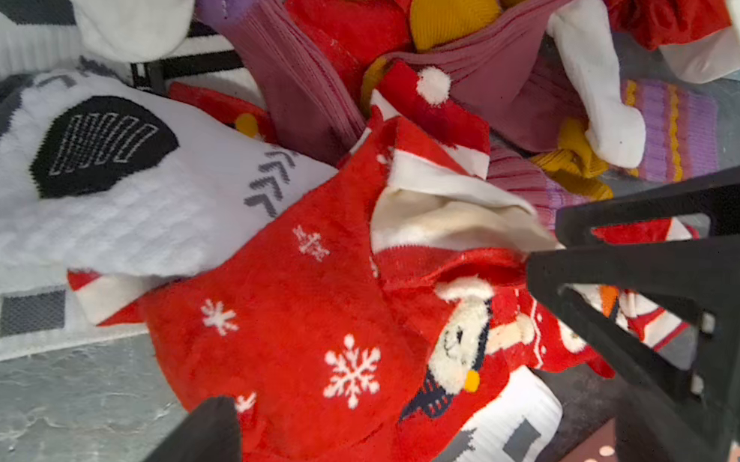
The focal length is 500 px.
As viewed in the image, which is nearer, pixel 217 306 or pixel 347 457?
pixel 217 306

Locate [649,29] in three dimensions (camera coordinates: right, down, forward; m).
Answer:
(0.203, -0.136, 0.332)

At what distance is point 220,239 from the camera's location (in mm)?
183

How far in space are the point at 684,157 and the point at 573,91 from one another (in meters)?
0.128

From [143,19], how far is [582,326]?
0.199 m

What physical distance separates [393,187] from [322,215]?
3.1 centimetres

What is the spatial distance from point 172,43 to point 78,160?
0.198 ft

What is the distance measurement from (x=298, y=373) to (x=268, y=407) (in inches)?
0.58

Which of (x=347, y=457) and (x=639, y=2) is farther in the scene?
(x=639, y=2)

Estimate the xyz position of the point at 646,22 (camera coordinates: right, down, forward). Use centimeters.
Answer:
(20.3, -14.2, 33.4)

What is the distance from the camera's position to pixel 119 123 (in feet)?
0.633

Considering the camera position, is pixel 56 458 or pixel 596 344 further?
pixel 56 458

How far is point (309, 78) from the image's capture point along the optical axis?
0.713 ft

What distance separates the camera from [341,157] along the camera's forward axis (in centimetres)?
23.8

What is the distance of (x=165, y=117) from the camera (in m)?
0.201

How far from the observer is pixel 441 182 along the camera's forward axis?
0.215 metres

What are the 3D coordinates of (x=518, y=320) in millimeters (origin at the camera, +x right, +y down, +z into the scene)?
(79, 42, 270)

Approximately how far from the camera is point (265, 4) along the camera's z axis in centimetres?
20.5

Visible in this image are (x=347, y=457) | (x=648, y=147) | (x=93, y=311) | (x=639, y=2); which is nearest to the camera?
(x=93, y=311)

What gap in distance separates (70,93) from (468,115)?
7.41 inches

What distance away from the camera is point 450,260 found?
7.82 inches

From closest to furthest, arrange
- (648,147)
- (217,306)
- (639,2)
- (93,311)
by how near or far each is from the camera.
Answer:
(217,306) → (93,311) → (639,2) → (648,147)

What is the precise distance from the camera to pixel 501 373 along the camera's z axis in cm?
27.7
